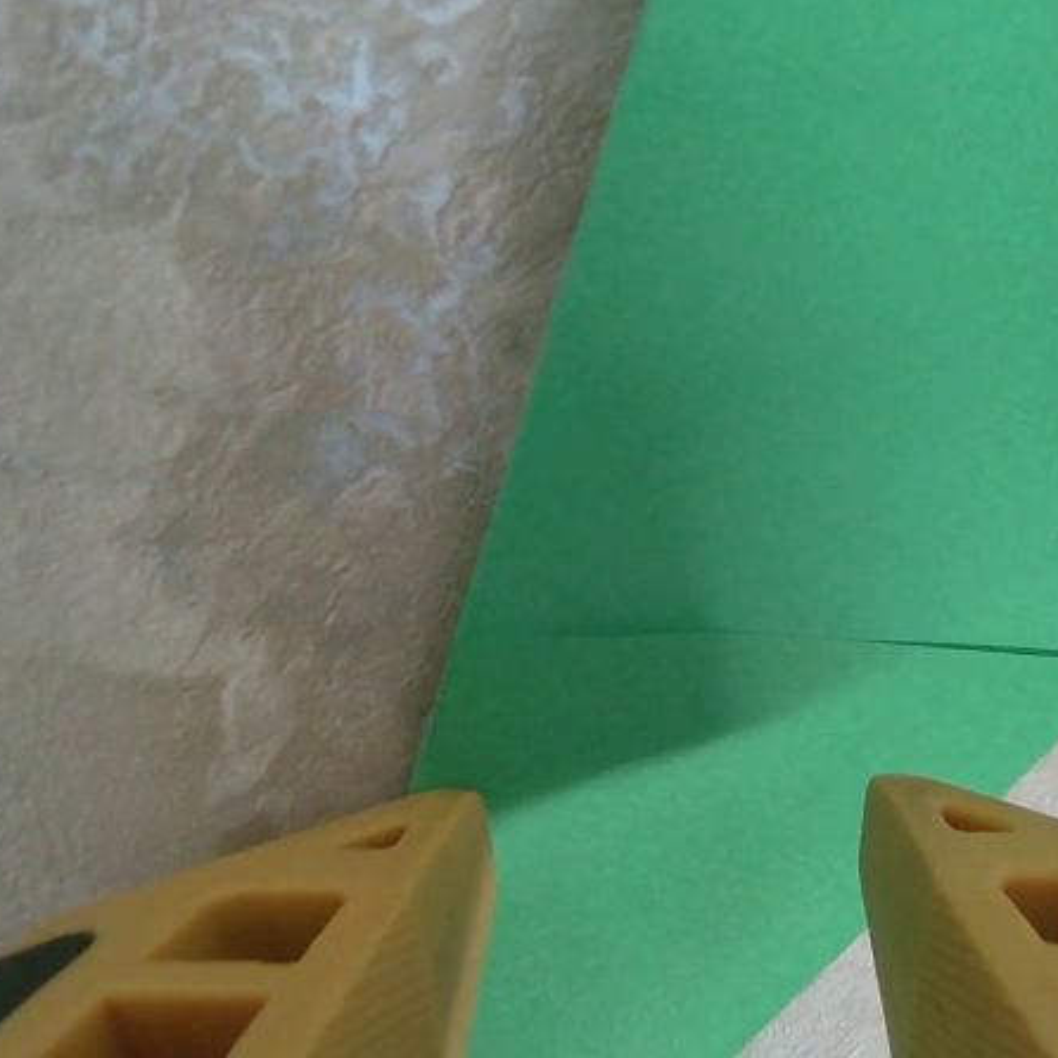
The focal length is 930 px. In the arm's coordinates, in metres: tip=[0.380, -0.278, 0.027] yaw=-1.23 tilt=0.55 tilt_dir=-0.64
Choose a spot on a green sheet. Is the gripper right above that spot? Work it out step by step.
Green sheet: pixel (942, 181)
Going straight down, the gripper lands at: (634, 788)
Error right in the image ≈ 0.037 m
Error up in the image ≈ 0.065 m
Image right, in the arm's axes = (cos(yaw), sin(yaw)) = (cos(-1.23), sin(-1.23)) = (0.334, -0.942)
Image up, in the arm's axes = (-sin(yaw), cos(yaw)) = (0.942, 0.334)
Move = error right * image right + error up * image up = 0.037 * (0.334, -0.942) + 0.065 * (0.942, 0.334) = (0.074, -0.013) m
Target = tip + move = (0.380, -0.278) + (0.074, -0.013) = (0.454, -0.291) m
Length of the move = sqrt(0.074^2 + (-0.013)^2) = 0.075 m
Lined up (within 0.02 m)? 0.075 >= 0.02, so no
